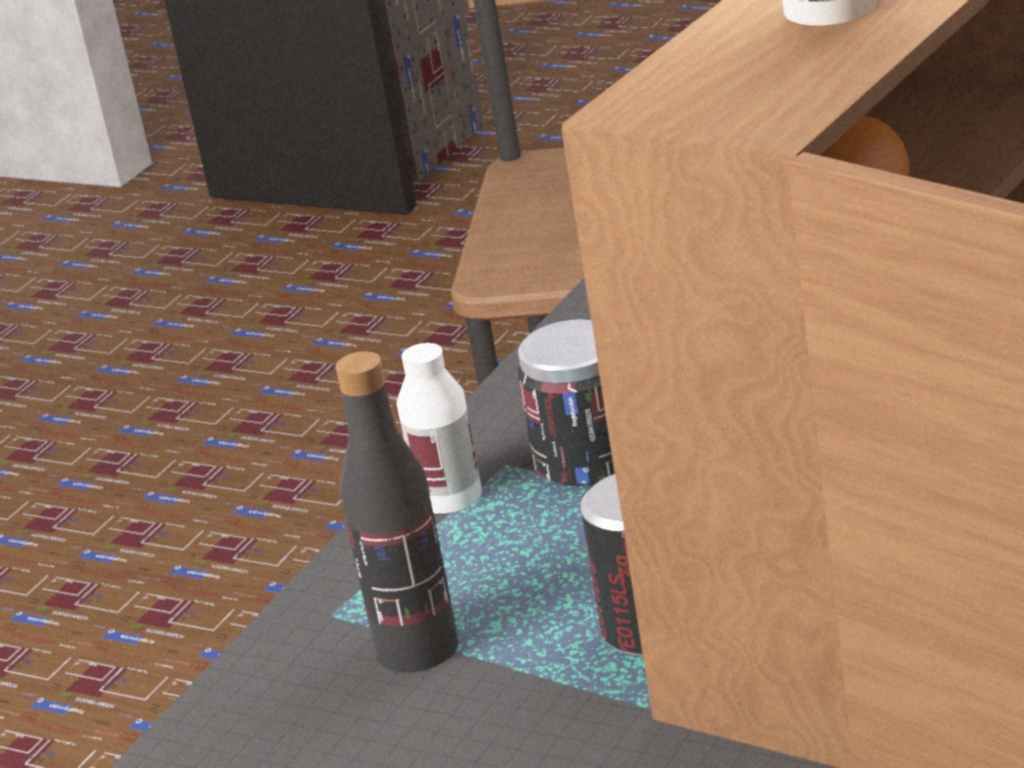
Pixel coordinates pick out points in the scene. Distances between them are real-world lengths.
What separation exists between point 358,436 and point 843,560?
36.0cm

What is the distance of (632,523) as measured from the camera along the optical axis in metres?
1.57

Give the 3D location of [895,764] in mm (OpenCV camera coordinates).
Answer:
(235, 233, 1530)

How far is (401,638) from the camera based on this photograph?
1727 mm

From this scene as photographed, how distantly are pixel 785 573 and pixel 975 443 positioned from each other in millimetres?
205

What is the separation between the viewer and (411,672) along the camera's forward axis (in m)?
1.74

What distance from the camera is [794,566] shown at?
151.6cm

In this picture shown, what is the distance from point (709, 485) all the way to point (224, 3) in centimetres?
282.8

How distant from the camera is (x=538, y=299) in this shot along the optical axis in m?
2.88

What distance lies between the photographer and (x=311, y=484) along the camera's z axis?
3496 millimetres

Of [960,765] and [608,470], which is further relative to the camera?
[608,470]

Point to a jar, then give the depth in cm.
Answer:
(565,404), 188.3 cm

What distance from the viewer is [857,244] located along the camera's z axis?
1.35 meters

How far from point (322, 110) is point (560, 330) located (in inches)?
92.57

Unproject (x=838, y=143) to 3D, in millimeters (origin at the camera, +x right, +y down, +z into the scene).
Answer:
(204, -150, 1559)

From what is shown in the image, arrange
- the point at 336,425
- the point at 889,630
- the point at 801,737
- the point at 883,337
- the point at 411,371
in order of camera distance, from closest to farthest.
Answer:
1. the point at 883,337
2. the point at 889,630
3. the point at 801,737
4. the point at 411,371
5. the point at 336,425

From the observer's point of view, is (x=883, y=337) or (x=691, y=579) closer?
(x=883, y=337)

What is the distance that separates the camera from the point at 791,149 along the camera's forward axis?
1.37m
